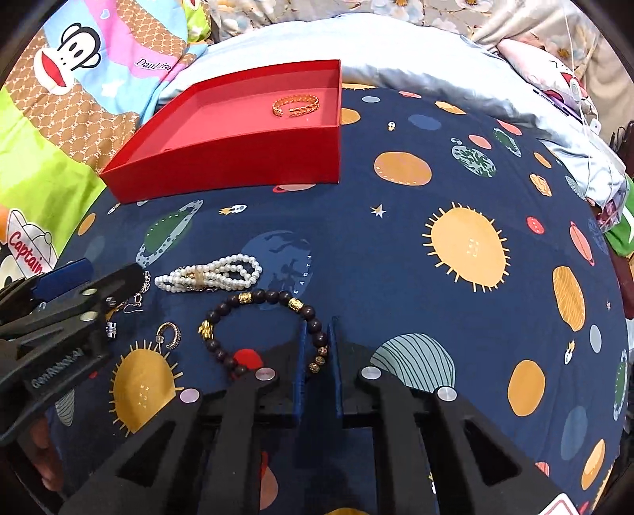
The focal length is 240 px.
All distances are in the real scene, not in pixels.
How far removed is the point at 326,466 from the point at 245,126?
0.32 meters

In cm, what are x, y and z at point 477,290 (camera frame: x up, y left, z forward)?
(-1.5, -9.8, 12.8)

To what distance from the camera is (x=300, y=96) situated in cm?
26.7

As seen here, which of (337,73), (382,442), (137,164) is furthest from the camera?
(337,73)

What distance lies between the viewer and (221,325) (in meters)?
0.13

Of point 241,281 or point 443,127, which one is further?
point 443,127

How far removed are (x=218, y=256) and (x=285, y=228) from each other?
49mm

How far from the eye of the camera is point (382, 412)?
0.06 m

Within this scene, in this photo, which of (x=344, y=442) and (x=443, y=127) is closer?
(x=344, y=442)

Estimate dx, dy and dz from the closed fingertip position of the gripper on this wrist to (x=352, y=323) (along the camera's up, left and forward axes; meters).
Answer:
(0.007, -0.017, -0.002)

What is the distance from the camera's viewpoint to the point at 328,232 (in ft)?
0.51

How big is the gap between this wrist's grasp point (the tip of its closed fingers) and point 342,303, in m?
0.02

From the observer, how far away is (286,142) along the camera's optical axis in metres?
0.15

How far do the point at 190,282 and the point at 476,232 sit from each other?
0.637ft

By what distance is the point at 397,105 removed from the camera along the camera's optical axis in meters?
0.26

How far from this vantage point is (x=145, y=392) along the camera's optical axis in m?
0.11

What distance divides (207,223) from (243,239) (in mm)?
38

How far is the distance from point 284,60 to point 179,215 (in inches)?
13.37

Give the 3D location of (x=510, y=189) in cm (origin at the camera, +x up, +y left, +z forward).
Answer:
(7.3, -18.2, 17.1)

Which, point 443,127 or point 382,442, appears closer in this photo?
point 382,442

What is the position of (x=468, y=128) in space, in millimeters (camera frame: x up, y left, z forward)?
(173, -187, 229)

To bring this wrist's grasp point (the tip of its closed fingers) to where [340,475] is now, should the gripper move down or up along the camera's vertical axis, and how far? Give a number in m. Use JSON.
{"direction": "down", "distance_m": 0.065}

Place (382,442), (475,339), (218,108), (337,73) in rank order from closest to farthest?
(382,442), (475,339), (337,73), (218,108)

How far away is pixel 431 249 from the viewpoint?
0.14 m

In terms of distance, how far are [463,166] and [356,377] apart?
8.31 inches

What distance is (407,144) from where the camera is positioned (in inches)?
8.08

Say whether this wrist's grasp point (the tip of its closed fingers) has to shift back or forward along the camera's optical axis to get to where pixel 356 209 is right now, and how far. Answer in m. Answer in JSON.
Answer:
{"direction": "forward", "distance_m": 0.035}
